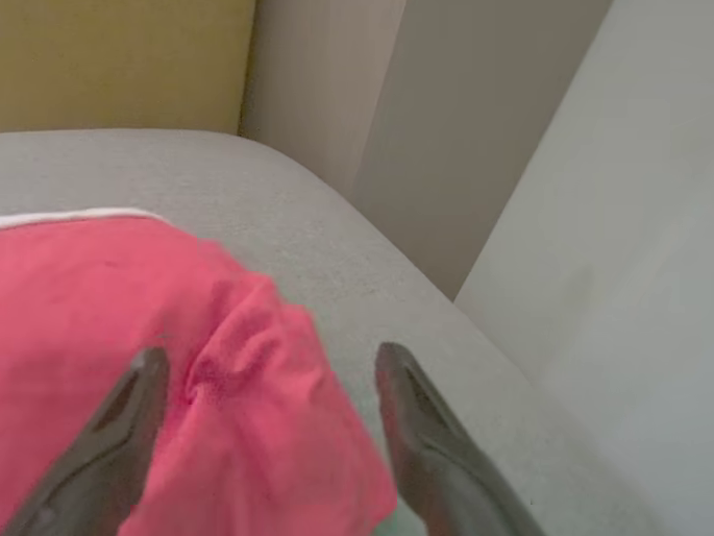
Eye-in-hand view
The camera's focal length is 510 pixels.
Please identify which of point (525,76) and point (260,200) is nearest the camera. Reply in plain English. Of point (525,76) and point (260,200), the one in front from the camera's view is point (260,200).
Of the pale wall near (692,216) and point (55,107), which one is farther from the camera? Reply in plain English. Comparing the pale wall near (692,216) and point (55,107), the more distant object is the pale wall near (692,216).
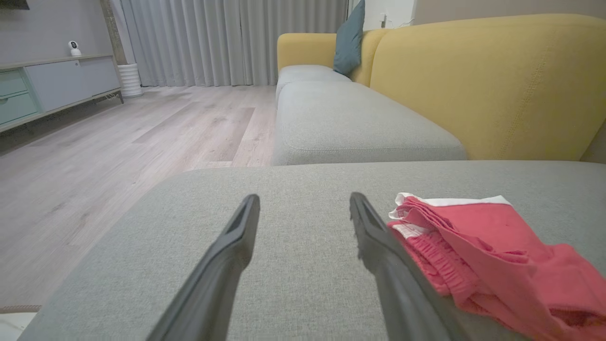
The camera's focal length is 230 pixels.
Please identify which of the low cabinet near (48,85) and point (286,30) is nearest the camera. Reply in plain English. Of the low cabinet near (48,85) and point (286,30), the one in front from the camera's view is the low cabinet near (48,85).
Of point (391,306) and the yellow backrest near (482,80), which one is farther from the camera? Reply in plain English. Comparing point (391,306) and the yellow backrest near (482,80), the more distant object is the yellow backrest near (482,80).
